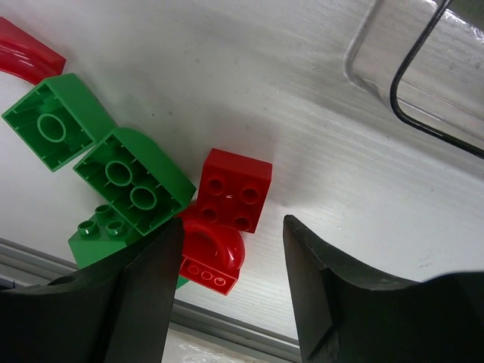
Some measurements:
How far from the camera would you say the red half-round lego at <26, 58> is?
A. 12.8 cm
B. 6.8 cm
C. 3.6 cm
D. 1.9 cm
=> A. 12.8 cm
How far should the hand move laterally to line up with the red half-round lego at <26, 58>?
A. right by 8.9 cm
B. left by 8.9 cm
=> B. left by 8.9 cm
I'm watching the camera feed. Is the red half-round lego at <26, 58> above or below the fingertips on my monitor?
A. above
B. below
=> A. above
